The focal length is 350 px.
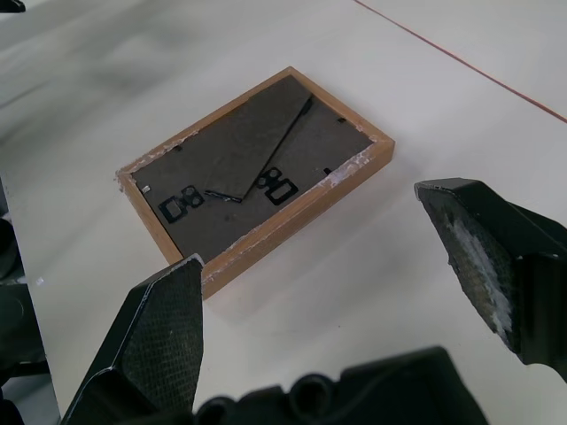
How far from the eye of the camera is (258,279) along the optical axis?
8.26 inches

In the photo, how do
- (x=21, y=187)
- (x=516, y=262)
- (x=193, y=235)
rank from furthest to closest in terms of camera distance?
(x=21, y=187) → (x=193, y=235) → (x=516, y=262)

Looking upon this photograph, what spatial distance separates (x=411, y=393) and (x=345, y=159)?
187 millimetres

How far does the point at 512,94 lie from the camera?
0.259m

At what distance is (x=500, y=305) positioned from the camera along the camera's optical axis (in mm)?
71

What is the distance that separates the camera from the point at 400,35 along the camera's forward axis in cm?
30.9

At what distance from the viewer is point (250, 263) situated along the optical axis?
0.212 metres

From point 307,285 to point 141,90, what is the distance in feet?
0.813

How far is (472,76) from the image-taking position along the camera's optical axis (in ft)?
0.891

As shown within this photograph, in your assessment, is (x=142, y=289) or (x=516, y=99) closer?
(x=142, y=289)

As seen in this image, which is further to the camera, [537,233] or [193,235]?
[193,235]

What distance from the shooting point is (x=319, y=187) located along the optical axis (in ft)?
0.709

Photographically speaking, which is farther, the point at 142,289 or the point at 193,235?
the point at 193,235

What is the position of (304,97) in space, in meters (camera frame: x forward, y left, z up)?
(0.254, -0.018, 0.083)

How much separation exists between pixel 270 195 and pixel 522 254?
164 mm

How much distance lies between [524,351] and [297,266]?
0.146 meters

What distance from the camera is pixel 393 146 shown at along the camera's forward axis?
22.7 centimetres

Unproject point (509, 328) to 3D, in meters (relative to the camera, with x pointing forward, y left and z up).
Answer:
(0.070, -0.047, -0.023)

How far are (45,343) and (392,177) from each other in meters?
0.254

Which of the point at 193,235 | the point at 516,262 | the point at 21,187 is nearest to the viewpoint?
the point at 516,262

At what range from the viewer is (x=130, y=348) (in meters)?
0.066

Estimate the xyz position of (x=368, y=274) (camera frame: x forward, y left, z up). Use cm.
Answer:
(20.2, -5.2, -3.6)

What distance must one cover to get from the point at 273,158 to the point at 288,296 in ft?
0.294
